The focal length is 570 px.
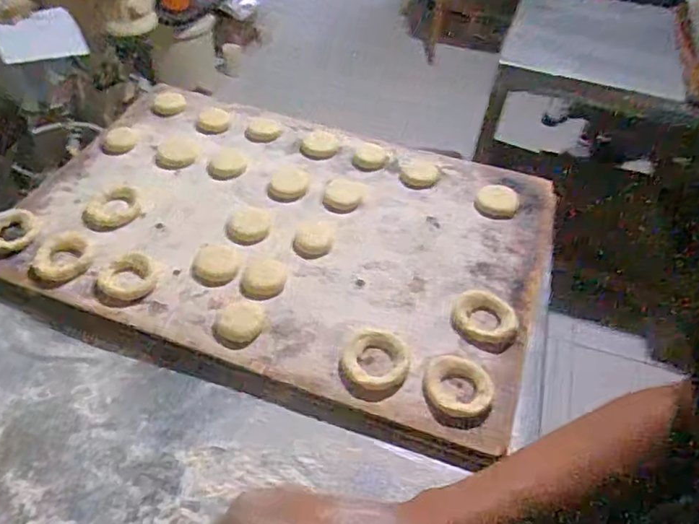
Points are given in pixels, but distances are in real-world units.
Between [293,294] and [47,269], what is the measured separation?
27.6 centimetres

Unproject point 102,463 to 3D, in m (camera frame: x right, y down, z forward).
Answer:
(-0.223, 0.182, 0.508)

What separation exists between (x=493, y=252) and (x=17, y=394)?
543 millimetres

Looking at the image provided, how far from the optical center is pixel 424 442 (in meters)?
0.533

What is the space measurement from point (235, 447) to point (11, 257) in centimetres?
34.7

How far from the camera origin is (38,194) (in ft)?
2.329

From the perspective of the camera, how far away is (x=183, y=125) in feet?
2.687

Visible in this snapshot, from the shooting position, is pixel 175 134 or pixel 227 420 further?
pixel 175 134

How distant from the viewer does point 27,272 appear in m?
0.623

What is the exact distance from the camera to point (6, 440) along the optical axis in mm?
516

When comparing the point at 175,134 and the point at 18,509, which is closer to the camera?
the point at 18,509

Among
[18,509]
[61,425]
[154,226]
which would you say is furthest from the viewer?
[154,226]

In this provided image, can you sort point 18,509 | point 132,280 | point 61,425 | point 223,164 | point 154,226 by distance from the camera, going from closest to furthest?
point 18,509 → point 61,425 → point 132,280 → point 154,226 → point 223,164

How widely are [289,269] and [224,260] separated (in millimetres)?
76

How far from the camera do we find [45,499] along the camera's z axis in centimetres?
48.0

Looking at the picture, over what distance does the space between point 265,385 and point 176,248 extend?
0.205 m

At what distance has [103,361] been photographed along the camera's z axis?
1.880 ft

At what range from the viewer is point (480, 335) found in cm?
60.8

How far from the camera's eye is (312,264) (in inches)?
26.13

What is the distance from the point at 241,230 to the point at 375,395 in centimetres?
26.0

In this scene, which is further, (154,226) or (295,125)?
(295,125)

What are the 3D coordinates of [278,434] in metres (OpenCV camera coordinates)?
(-0.067, 0.161, 0.532)

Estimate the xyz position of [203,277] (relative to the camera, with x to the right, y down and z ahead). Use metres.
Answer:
(-0.163, 0.017, 0.631)
